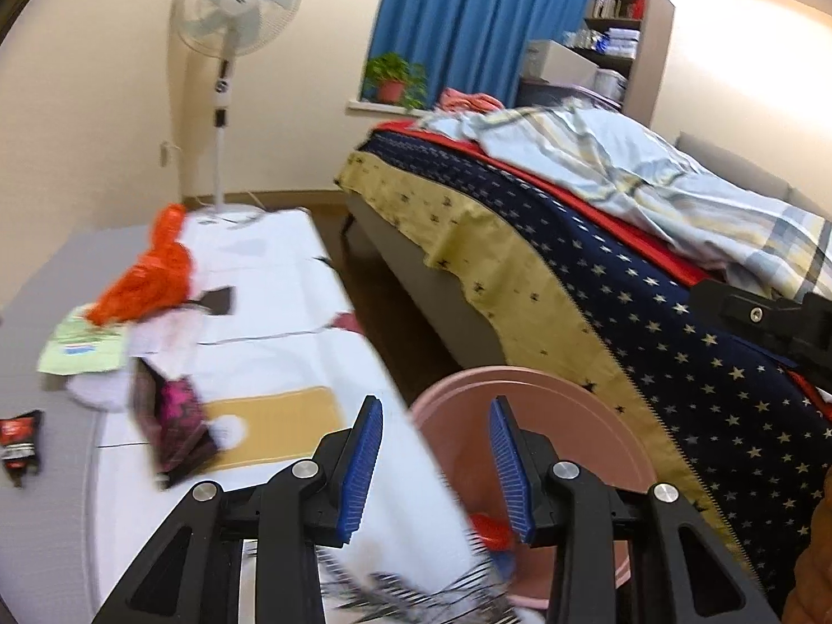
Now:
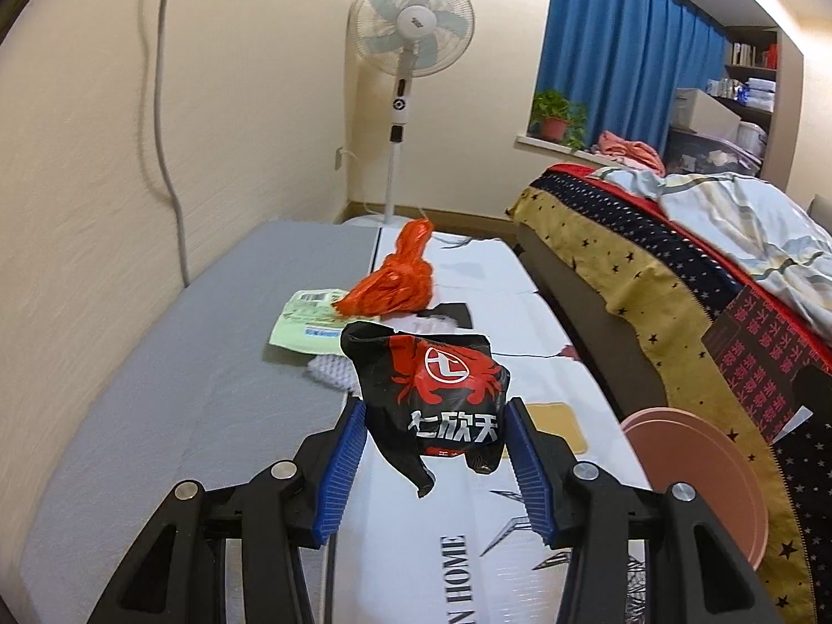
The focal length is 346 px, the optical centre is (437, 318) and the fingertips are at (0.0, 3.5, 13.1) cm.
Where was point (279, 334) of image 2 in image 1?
[46, 360]
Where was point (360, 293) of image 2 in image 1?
[106, 297]
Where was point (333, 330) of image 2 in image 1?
[89, 344]
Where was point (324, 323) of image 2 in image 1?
[82, 339]
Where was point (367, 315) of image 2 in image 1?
[119, 321]
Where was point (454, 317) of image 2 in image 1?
[208, 304]
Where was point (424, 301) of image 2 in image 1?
[181, 293]
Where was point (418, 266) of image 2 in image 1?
[171, 256]
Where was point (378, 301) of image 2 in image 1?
[128, 302]
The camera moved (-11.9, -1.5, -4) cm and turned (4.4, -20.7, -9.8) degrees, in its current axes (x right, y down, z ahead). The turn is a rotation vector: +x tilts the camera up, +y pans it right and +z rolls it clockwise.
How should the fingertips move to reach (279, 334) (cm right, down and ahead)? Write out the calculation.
Match in image 1: (46, 360)
Lens distortion: too large to triangulate
Depth ≈ 28.3 cm
Right of the camera ≈ -14.0 cm
Down from the camera ≈ 1.4 cm
From the fingertips = (right, down, depth) - fingertips = (-14.0, 1.4, 28.3) - (0.0, 3.5, 13.1) = (-14.0, -2.1, 15.2) cm
Between the fingers? no
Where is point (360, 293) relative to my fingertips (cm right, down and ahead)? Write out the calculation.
Match in image 1: (106, 297)
Lens distortion: too large to triangulate
Depth ≈ 32.2 cm
Right of the camera ≈ -7.3 cm
Down from the camera ≈ -2.4 cm
From the fingertips = (right, down, depth) - fingertips = (-7.3, -2.4, 32.2) - (0.0, 3.5, 13.1) = (-7.3, -5.9, 19.1) cm
Between the fingers? no
